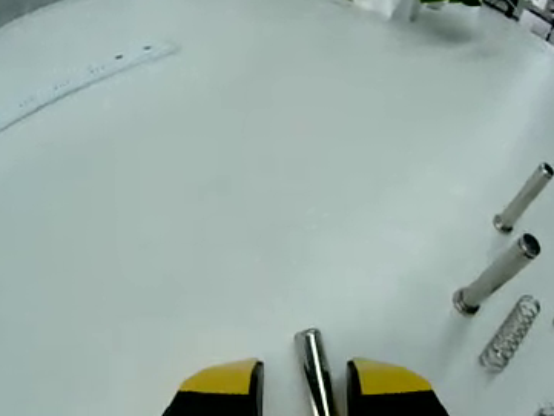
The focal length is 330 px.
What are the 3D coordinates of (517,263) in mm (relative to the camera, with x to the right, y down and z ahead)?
(102, 23, 109)

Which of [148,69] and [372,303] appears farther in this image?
[148,69]

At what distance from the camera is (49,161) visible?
19.7 centimetres

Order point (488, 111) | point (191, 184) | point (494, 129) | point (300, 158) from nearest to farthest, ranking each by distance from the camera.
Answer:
point (191, 184), point (300, 158), point (494, 129), point (488, 111)

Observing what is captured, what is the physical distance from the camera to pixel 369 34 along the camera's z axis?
40.6 centimetres

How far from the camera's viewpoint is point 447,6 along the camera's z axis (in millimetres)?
770

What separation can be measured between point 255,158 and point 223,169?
0.074 ft

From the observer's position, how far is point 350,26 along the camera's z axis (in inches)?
16.53

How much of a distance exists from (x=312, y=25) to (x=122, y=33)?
10.38 inches

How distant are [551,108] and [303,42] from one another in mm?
420

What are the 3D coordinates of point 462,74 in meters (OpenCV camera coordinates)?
(0.251, -0.187, 0.366)

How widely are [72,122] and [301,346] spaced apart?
0.245m

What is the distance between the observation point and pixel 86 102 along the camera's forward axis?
0.809 feet

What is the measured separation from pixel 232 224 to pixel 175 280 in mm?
44

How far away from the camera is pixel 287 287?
15.3 cm

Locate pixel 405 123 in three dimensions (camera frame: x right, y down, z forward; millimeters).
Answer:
(109, -73, 256)

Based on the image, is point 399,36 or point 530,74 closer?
point 399,36

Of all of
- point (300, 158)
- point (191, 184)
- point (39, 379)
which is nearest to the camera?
point (39, 379)

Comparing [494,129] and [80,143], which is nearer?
[80,143]

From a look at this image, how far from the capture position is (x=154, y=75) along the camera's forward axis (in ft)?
0.910

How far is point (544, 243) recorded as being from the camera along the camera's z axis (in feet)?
0.602

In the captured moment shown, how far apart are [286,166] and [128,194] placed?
0.101 metres

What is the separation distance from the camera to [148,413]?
0.354ft
